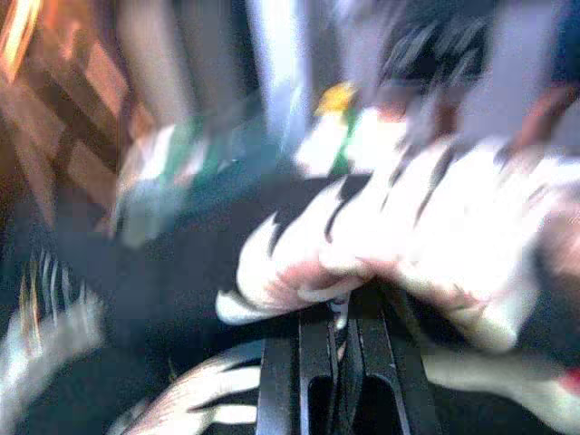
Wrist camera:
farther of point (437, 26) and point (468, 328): Point (437, 26)
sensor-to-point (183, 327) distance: 9.3cm
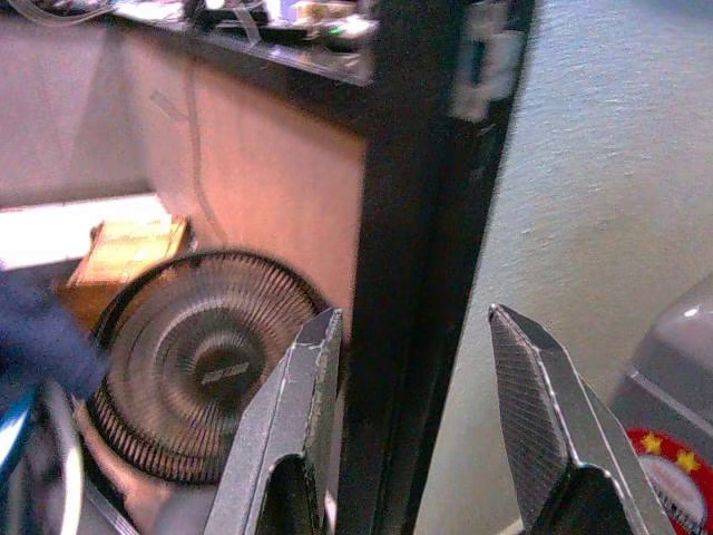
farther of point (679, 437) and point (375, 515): Point (375, 515)
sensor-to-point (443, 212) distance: 35.0cm
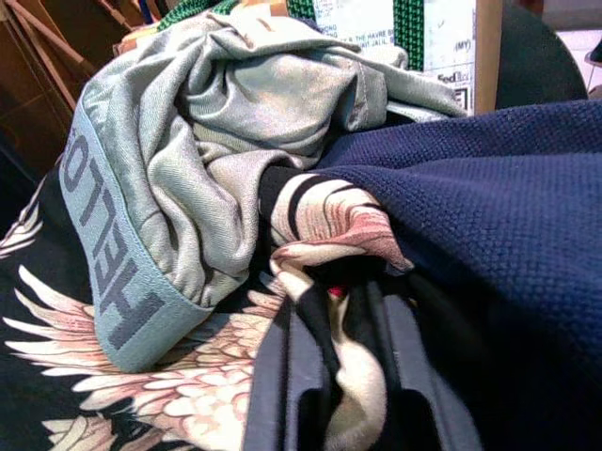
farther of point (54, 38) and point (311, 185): Point (54, 38)
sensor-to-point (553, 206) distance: 6.3cm
